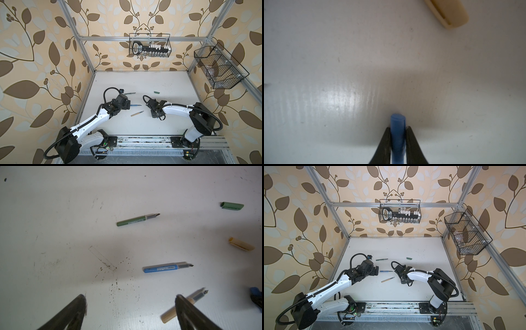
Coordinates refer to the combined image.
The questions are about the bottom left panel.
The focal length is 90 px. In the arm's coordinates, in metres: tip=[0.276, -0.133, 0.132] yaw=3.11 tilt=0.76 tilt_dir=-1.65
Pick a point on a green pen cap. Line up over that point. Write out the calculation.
Green pen cap: at (232, 206)
Going straight down, the gripper lands at: (127, 287)
Gap right in the image ≈ 0.301 m
Gap up in the image ≈ 0.203 m
Image right, in the arm's axes = (cos(yaw), sin(yaw)) = (cos(3.11), sin(3.11)) = (-1.000, 0.032)
Image up, in the arm's axes = (-sin(yaw), cos(yaw)) = (-0.032, -1.000)
Move = gap right × image right + gap up × image up = 0.301 × (-1.000, 0.032) + 0.203 × (-0.032, -1.000) = (-0.307, -0.193) m
New position = tip + move = (0.276, -0.133) + (-0.307, -0.193) = (-0.031, -0.326) m
Distance to move = √((-0.307)² + (-0.193)²) = 0.363 m
Lined up before the move (within 0.02 m)? 0.363 ≥ 0.02, so no
